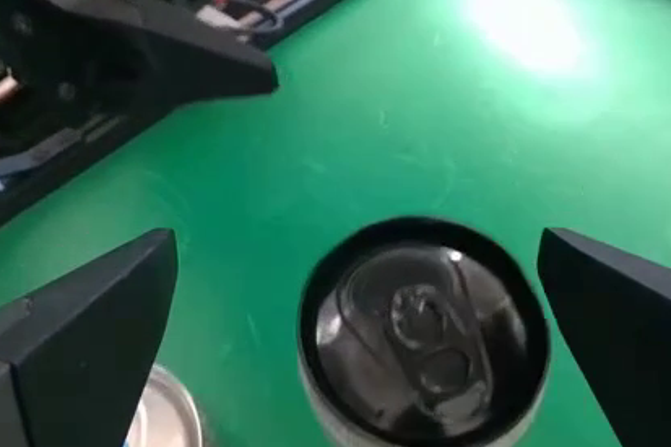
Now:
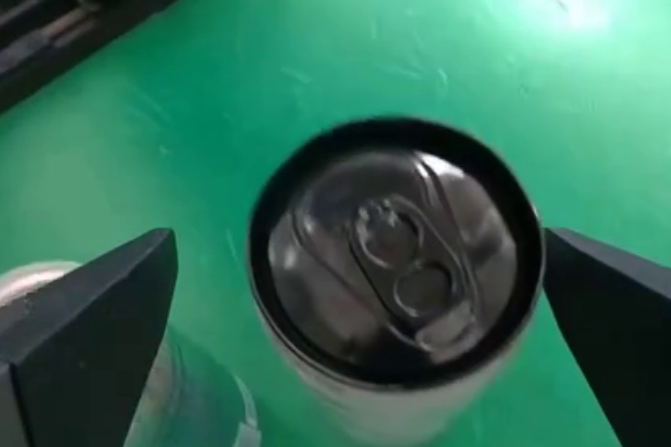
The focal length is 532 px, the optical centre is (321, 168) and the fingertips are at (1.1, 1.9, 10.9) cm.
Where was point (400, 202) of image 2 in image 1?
[429, 292]
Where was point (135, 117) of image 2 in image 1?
[160, 206]
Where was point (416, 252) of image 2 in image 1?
[440, 337]
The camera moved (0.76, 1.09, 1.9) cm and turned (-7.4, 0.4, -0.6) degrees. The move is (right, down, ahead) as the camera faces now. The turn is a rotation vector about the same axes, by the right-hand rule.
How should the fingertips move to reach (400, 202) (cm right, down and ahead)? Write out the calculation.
Match in image 1: (429, 292)
Lens distortion: small
With the camera's turn undone = (429, 292) rotated by (7.4, -0.4, 0.6) degrees = (422, 222)
Shift in x = 422 - 400 = 22 px
Pixels from centre = 422 - 321 = 101 px
Depth = (focal length · move right - pixels from centre · move ahead) / shift = (532 · 0.76 - 101 · 1.9) / 22 = (404.32 - 191.9) / 22 = 212.42 / 22 = 9.7 cm
Right of the camera = (x - centre x) · depth / focal length = (400 - 321) · 9.7 / 532 = 1.4 cm
Down from the camera = (y - centre y) · depth / focal length = (202 - 168) · 9.7 / 532 = 0.6 cm
Offset = (right, down, depth) - fingertips = (1.4, 0.6, 9.7) - (1.1, 1.9, 10.9) = (0.3, -1.3, -1.2) cm
Between the fingers? maybe
